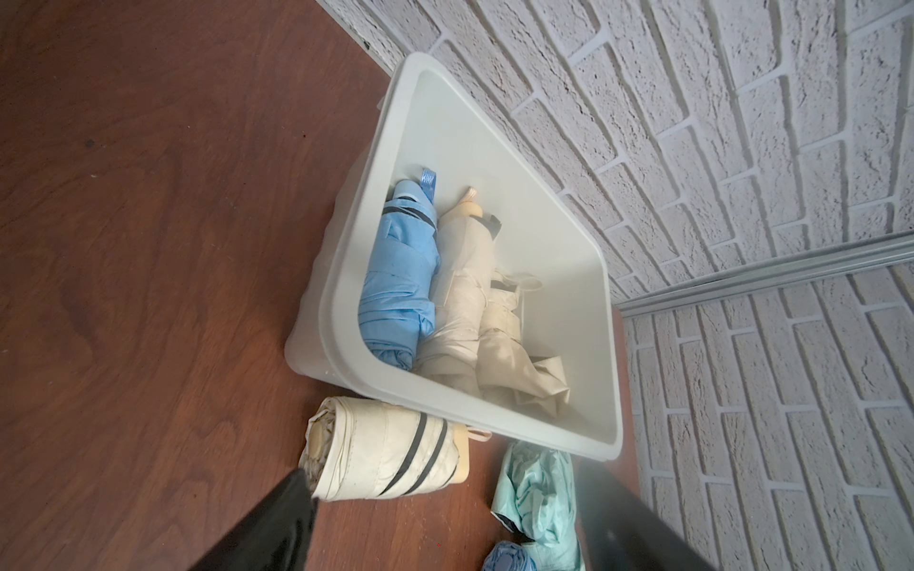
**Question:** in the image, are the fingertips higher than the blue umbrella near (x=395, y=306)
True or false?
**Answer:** false

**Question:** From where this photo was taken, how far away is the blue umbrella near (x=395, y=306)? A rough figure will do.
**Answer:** 212 mm

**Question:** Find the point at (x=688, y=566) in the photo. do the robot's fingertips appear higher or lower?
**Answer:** higher

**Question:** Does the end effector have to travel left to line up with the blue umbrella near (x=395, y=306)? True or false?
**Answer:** true

